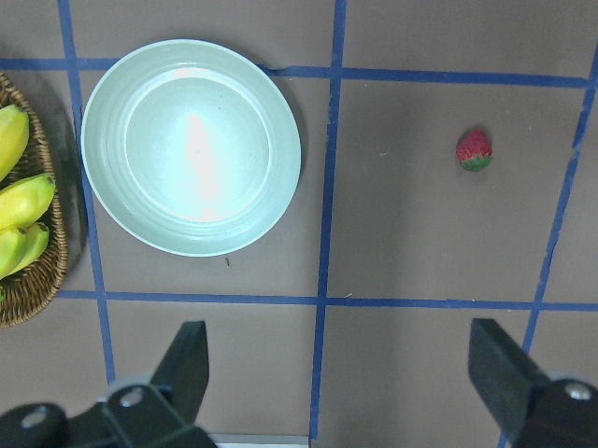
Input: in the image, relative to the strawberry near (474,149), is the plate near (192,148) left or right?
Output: left
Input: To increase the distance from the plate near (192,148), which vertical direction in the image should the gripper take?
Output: down
